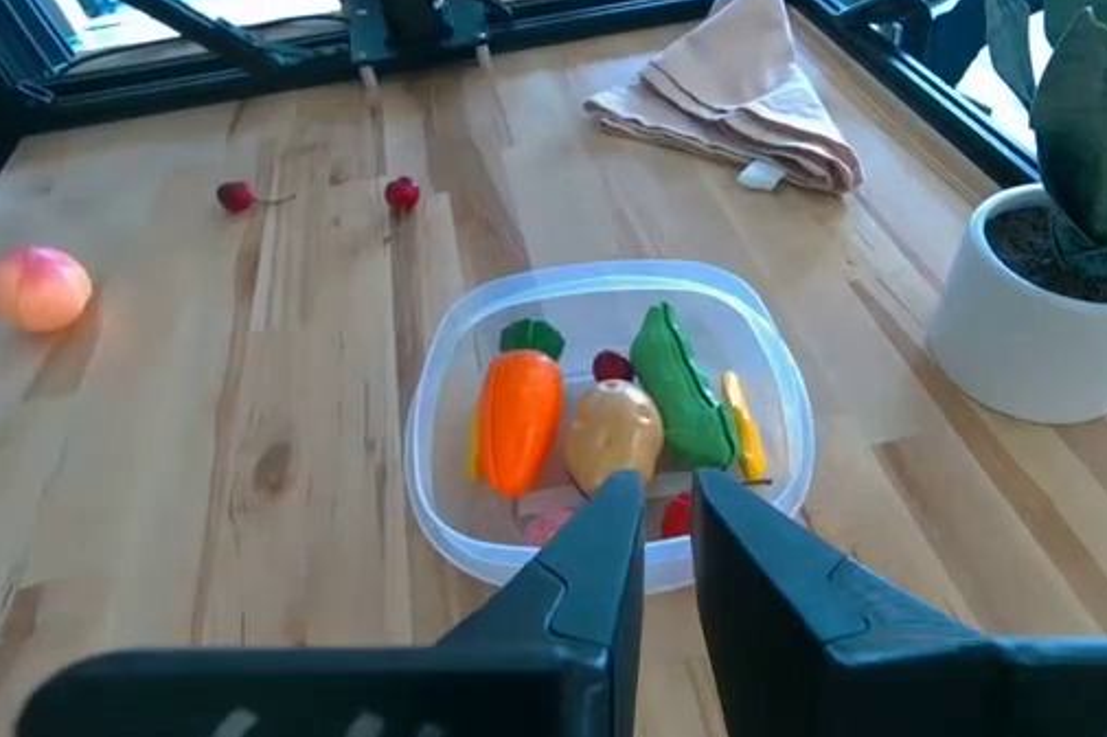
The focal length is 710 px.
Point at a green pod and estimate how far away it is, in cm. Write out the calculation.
Pixel: (685, 387)
Opposite edges: (656, 403), (706, 380)
Size in pixels = √((706 − 656)² + (403 − 380)²) = 55 px
Actual size ≈ 2.6 cm
Depth = focal length × actual size ÷ size in pixels = 710 × 2.6 ÷ 55 = 33.6 cm
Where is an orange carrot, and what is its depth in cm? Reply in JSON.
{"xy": [518, 411], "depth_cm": 34.0}
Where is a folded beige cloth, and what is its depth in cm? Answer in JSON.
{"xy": [737, 91], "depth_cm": 60.5}
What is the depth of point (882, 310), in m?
0.42
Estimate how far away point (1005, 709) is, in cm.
3.6
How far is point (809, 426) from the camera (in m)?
0.35
